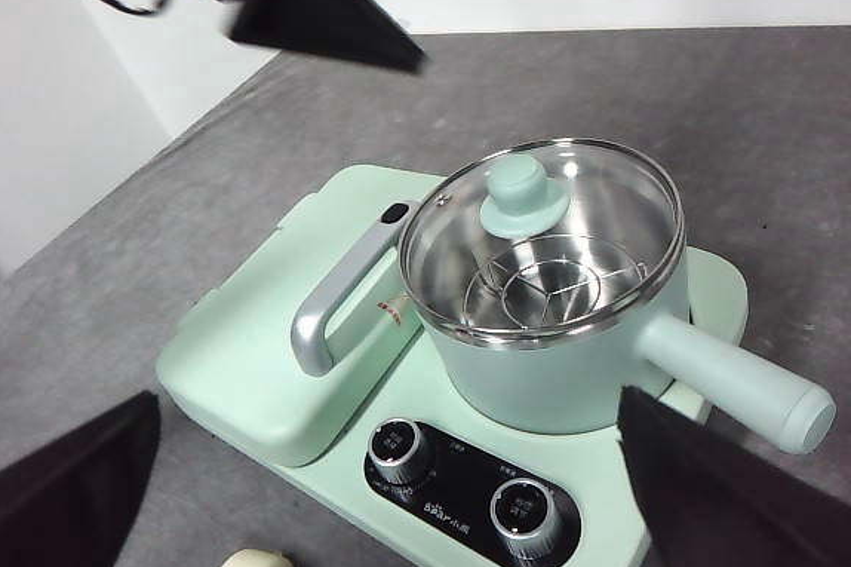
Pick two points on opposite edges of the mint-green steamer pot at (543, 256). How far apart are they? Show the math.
Actual span: about 14.3 cm
Edges: (519, 428), (683, 223)
Apparent span = sqrt((683 - 519)^2 + (428 - 223)^2) = 263 px
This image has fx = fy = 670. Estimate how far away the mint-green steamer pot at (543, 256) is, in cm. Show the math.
Distance from the camera = focal length * actual span / apparent span = 670 * 14.3 / 263 = 36.4 cm
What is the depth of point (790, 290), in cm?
45.6
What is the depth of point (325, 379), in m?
0.425
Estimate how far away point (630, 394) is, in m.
0.129
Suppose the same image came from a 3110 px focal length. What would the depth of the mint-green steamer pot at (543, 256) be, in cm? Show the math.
Distance from the camera = focal length * actual span / apparent span = 3110 * 14.3 / 263 = 169.1 cm
